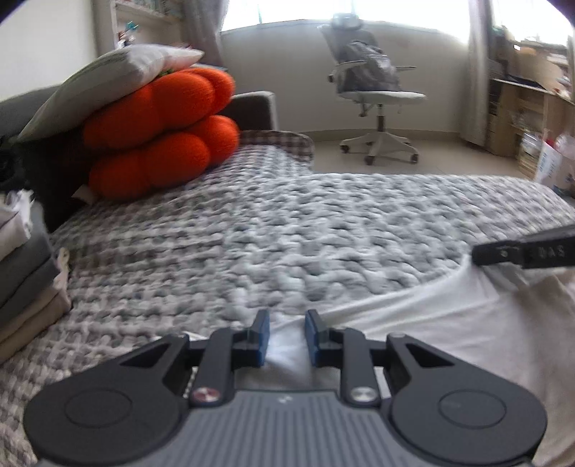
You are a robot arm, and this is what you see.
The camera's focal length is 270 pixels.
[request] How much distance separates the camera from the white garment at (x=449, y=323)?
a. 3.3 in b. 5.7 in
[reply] b
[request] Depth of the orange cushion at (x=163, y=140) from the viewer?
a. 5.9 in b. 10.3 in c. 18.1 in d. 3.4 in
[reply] c
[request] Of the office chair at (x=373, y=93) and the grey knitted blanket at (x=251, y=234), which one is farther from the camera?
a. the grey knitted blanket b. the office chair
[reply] b
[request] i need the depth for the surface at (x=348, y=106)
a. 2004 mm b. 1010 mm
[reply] a
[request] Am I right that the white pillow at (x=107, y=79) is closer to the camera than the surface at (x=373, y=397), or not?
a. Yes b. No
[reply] b
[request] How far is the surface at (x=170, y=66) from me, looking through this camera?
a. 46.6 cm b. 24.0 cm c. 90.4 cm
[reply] a
